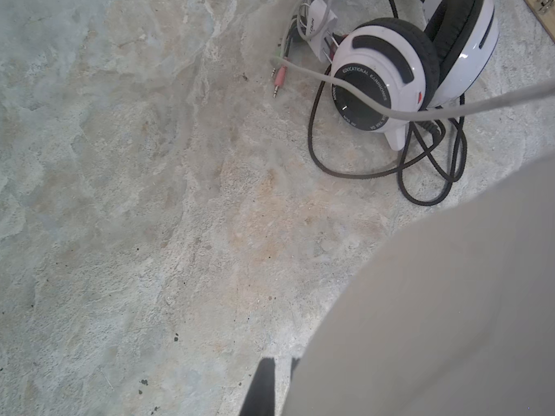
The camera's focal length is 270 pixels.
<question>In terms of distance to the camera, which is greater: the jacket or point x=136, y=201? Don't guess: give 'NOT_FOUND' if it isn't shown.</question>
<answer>NOT_FOUND</answer>
